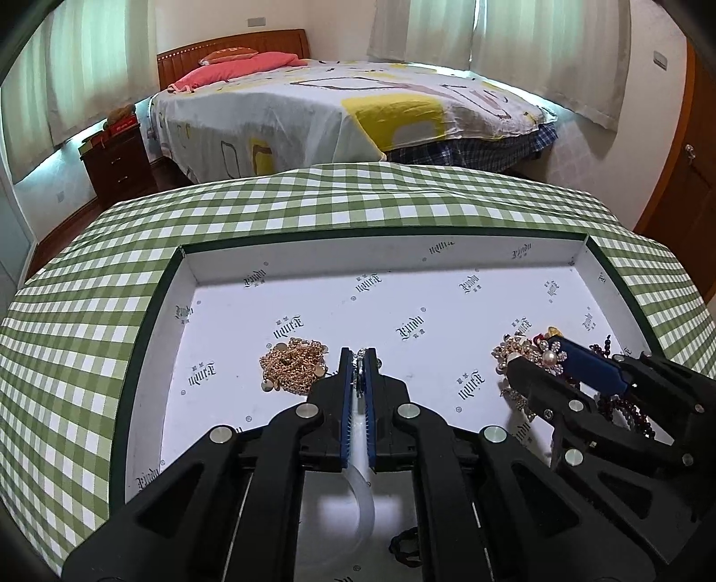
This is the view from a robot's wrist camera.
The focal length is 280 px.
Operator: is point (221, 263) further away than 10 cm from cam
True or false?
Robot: true
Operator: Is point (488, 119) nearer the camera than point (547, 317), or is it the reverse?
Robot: point (547, 317)
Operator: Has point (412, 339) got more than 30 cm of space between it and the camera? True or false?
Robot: false
